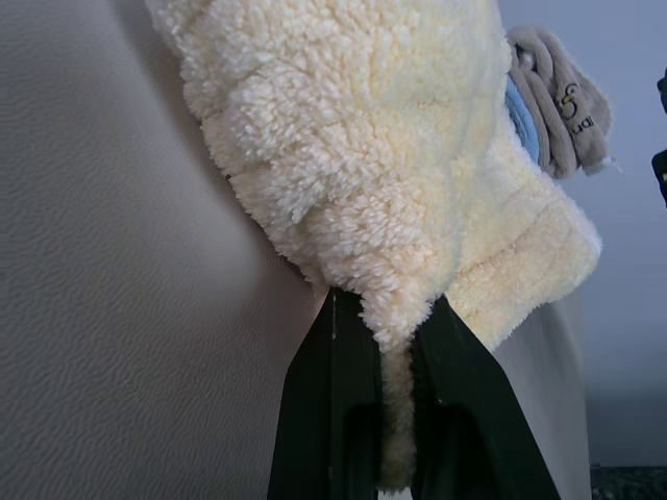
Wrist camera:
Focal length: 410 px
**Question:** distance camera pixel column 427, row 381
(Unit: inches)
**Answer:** 2.5 inches

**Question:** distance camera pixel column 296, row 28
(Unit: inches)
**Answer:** 2.6 inches

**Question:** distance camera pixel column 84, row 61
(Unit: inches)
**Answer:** 3.1 inches

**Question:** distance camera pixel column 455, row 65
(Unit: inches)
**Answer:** 3.0 inches

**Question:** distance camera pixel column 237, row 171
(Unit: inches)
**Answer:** 3.2 inches

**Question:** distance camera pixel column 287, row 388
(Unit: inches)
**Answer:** 2.5 inches

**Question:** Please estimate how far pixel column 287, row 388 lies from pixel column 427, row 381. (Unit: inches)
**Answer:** 0.9 inches

